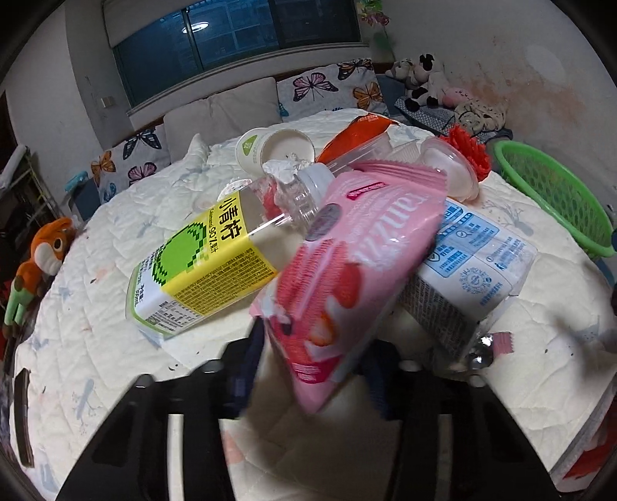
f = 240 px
Do you know how wide the pink wrapper at (347, 269) is in cm?
4.5 centimeters
